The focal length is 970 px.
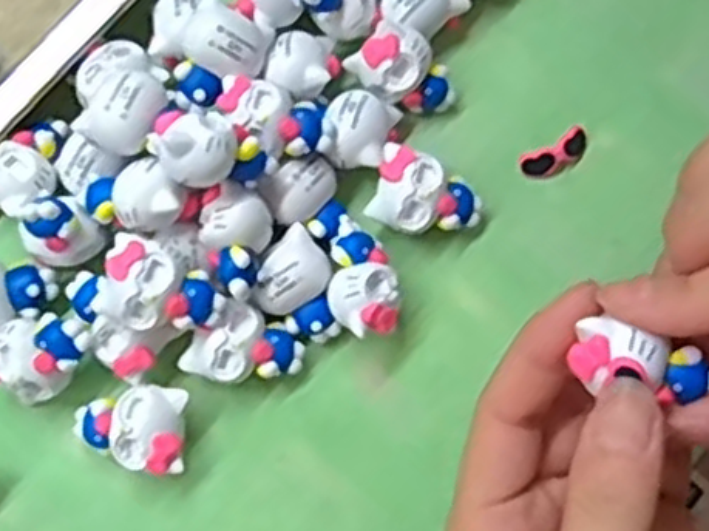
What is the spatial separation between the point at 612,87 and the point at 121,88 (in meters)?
0.157

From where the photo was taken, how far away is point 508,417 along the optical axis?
22.6 cm

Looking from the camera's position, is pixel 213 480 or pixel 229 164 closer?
pixel 229 164

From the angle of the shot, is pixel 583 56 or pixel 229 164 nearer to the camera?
pixel 229 164

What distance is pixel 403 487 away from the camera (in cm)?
30.0

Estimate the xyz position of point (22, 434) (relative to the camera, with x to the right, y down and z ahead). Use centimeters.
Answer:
(-10.3, 5.3, 30.6)

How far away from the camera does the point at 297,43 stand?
304mm

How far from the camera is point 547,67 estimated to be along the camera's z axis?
1.057 ft

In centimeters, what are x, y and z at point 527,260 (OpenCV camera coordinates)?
(5.5, -0.2, 30.9)

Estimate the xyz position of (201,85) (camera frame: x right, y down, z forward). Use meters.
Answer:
(-0.046, -0.055, 0.296)

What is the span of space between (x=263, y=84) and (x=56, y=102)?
0.237 ft

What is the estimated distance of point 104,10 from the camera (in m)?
0.317

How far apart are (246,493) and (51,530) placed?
61mm

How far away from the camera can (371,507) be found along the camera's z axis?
0.982 ft

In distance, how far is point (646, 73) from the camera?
0.319 meters

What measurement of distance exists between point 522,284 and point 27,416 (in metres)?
0.161

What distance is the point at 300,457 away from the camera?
0.302 metres

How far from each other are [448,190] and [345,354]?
6.1 centimetres

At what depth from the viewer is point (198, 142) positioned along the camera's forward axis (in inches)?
10.39
